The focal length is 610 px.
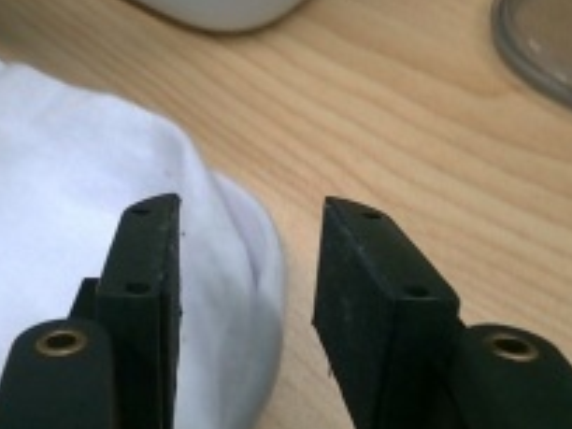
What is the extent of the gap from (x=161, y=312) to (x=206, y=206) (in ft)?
0.287

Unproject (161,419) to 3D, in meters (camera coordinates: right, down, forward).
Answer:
(-0.016, 0.026, 0.076)

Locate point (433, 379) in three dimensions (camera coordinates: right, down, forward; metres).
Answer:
(0.018, 0.021, 0.078)

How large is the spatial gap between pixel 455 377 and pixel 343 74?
0.144 meters

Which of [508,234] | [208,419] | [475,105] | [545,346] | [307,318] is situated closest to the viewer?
[545,346]

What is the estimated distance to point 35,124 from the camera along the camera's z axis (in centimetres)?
17.7

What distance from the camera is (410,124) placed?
0.194m

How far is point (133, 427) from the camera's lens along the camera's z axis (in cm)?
7.4

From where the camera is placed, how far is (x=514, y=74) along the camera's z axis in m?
0.209

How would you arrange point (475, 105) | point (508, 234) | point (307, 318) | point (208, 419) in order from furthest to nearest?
point (475, 105)
point (508, 234)
point (307, 318)
point (208, 419)

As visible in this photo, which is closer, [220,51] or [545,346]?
[545,346]

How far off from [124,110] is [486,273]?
4.40 inches

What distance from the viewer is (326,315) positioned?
0.101 meters

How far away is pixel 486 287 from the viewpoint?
0.167 m

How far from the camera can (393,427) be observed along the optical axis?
8.1 cm

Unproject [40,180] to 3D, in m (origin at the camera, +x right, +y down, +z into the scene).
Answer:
(-0.070, -0.010, 0.168)

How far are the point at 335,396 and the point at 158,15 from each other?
0.142m

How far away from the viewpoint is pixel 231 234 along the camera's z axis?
15.6 cm

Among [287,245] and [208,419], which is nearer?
[208,419]

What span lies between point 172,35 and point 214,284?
102mm

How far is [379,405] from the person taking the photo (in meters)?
0.079

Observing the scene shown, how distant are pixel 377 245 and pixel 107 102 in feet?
0.396

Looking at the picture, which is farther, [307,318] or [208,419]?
[307,318]
